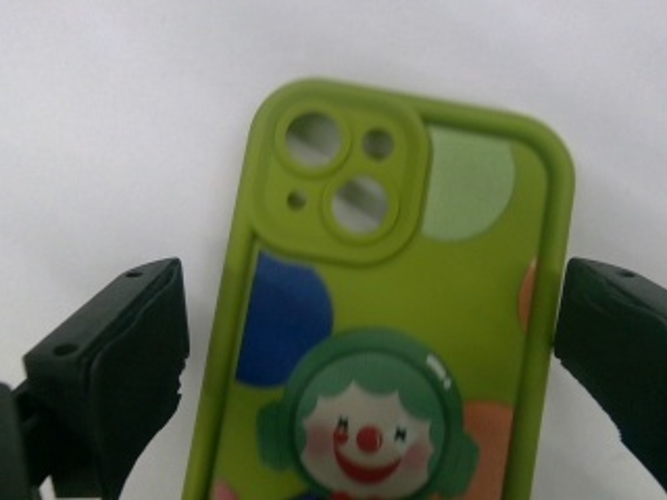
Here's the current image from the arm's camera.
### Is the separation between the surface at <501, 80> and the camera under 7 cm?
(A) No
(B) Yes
(A)

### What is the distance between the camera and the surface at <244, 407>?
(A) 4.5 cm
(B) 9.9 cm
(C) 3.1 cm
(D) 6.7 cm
(B)

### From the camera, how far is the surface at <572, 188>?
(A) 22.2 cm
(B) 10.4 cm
(B)

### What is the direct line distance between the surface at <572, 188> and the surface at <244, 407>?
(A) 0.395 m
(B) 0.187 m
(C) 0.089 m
(C)

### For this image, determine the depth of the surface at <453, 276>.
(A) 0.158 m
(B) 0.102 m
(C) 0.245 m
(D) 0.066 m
(B)

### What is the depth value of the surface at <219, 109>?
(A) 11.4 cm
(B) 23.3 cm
(A)

